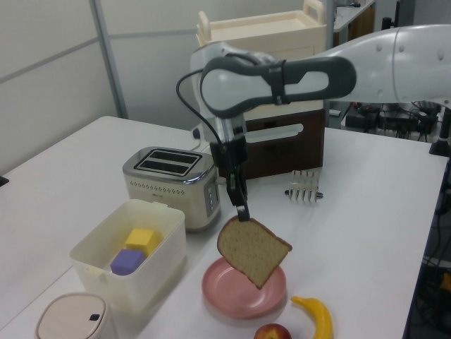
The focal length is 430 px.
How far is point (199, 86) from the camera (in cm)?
72.1
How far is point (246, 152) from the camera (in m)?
0.862
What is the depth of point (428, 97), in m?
0.619
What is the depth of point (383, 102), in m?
0.653
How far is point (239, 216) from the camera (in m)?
0.905
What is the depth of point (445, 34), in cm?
57.8
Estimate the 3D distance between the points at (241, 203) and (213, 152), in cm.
11.6
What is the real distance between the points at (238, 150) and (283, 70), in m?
0.238
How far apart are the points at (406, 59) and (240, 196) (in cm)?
39.7
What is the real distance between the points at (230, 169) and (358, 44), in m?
0.343
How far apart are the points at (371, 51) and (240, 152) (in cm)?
32.4
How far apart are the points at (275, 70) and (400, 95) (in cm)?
18.5
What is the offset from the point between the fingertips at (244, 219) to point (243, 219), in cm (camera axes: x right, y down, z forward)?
-0.4, -0.2, -1.6
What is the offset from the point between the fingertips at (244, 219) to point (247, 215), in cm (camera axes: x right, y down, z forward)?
0.5, -0.9, -1.4
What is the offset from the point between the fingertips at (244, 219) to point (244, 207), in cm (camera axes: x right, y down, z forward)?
-0.3, -2.8, -2.5
